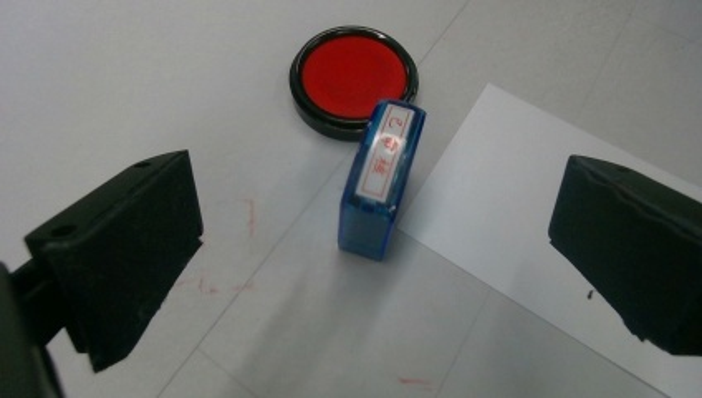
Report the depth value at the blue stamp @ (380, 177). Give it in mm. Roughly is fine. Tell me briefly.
Depth: 119 mm.
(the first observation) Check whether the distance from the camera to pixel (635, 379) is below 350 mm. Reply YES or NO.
YES
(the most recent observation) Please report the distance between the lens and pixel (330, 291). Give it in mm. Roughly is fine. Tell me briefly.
Roughly 160 mm from the viewpoint.
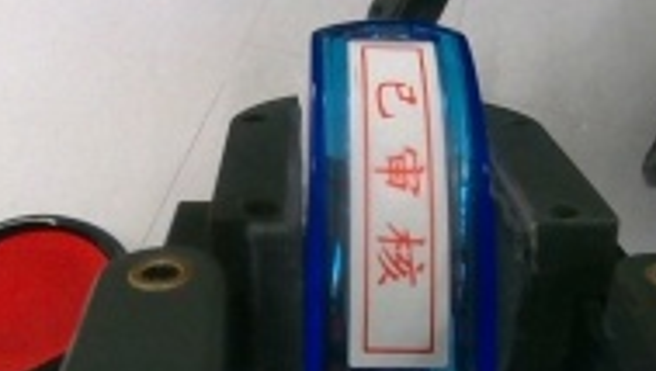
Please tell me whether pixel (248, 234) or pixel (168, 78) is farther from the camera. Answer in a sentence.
It would be pixel (168, 78).
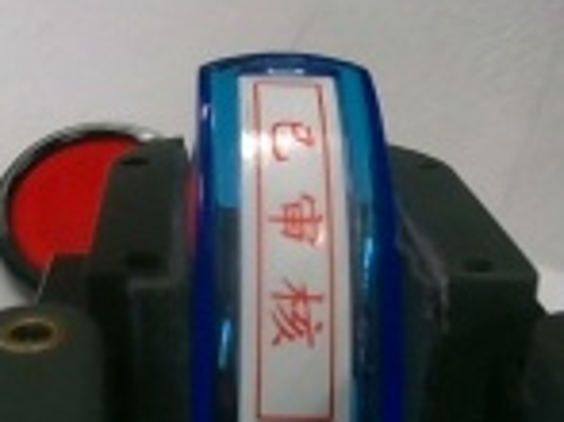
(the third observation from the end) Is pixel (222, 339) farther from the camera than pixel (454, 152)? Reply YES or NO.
NO
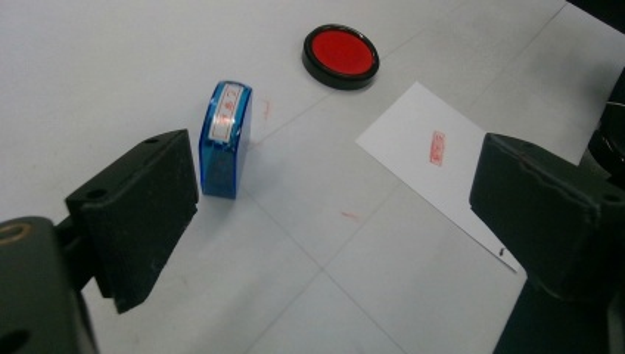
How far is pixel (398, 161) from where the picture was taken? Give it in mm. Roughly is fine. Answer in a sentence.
That's 248 mm.
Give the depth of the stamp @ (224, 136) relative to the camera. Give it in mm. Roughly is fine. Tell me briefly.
162 mm from the camera.
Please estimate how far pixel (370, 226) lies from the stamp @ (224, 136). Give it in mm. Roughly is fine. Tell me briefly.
About 112 mm.
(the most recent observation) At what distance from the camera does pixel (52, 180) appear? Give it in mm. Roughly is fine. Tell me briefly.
Roughly 182 mm.
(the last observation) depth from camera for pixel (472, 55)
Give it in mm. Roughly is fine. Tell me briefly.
Roughly 344 mm from the viewpoint.
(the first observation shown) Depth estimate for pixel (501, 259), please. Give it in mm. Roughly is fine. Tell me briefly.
Maybe 167 mm.
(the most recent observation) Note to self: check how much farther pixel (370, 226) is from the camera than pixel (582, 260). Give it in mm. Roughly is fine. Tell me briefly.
Looks like 152 mm.
